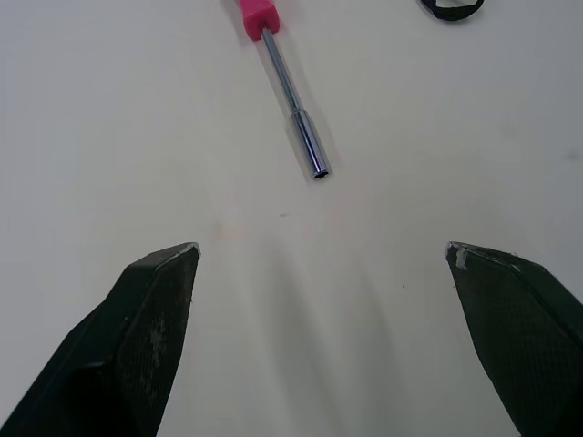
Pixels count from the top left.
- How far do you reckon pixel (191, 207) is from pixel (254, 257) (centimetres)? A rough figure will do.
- 4 centimetres
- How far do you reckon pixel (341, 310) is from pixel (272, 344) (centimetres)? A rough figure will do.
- 3 centimetres
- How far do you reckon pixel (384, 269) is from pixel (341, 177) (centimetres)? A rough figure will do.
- 5 centimetres
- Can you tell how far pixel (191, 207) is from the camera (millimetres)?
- 179 millimetres
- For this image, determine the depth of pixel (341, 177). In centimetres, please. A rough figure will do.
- 17 centimetres
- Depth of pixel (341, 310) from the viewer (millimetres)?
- 155 millimetres
